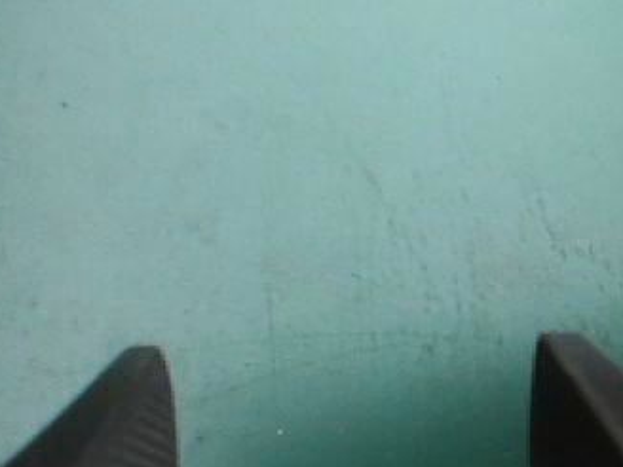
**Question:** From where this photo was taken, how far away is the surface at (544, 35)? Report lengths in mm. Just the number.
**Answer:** 520

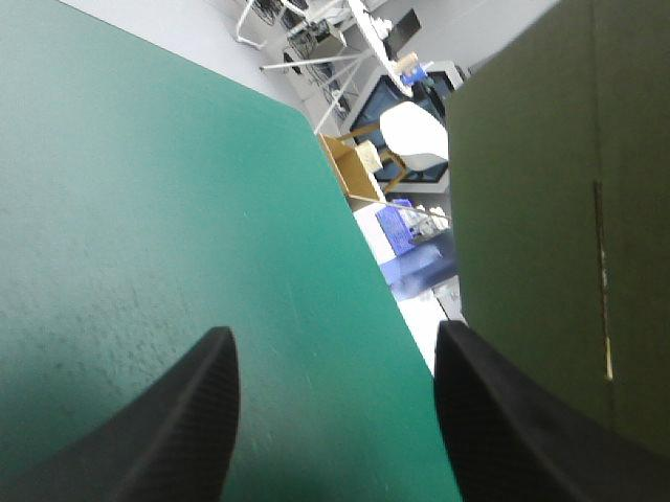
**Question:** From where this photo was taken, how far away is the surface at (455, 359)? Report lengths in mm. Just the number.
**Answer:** 101

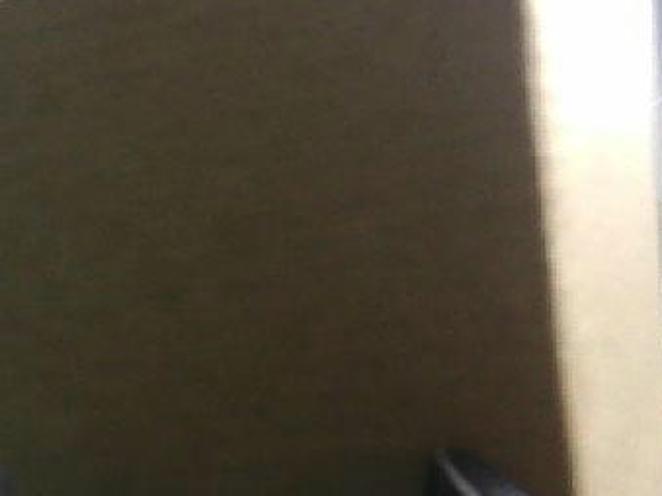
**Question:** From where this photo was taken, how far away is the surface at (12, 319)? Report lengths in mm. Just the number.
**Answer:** 125

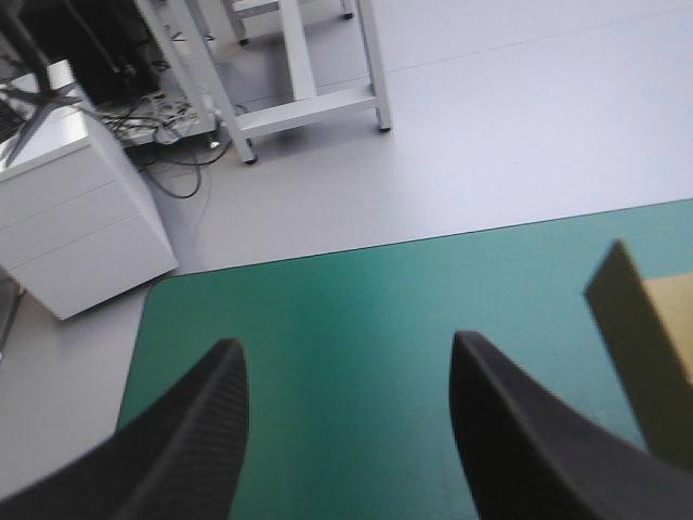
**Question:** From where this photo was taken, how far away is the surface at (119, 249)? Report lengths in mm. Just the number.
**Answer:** 1667

